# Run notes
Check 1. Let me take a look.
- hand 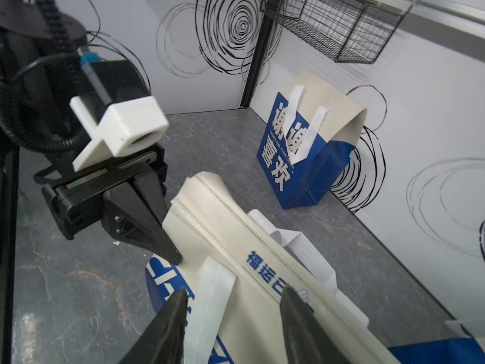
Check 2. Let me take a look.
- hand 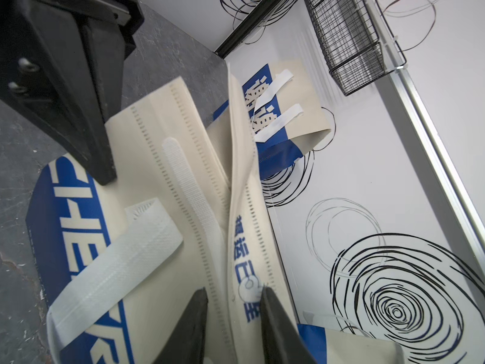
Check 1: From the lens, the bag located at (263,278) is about 0.14 m away.
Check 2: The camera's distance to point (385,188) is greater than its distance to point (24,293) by 0.31 m.
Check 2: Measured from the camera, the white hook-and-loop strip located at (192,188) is 0.10 m away.
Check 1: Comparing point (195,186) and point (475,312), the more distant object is point (475,312).
